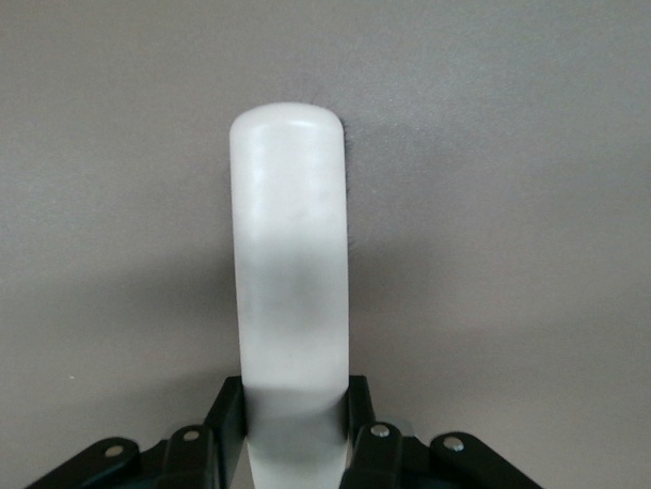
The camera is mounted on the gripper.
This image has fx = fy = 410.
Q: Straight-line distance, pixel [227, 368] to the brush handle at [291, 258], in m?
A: 0.086 metres
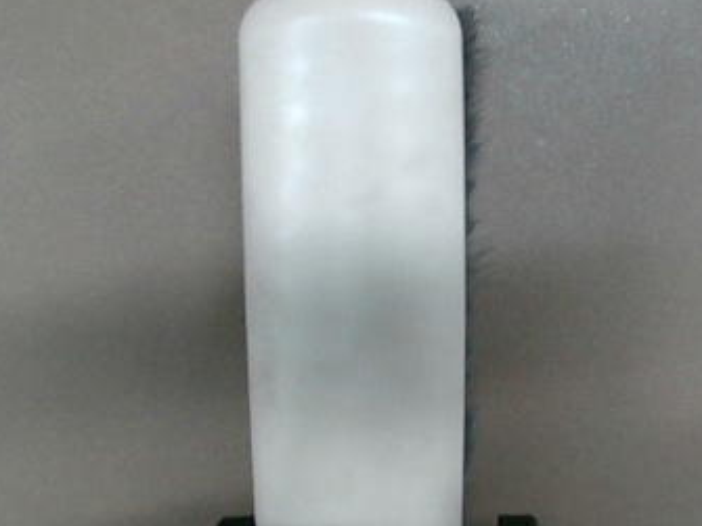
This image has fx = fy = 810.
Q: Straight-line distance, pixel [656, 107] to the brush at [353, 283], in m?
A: 0.077 metres
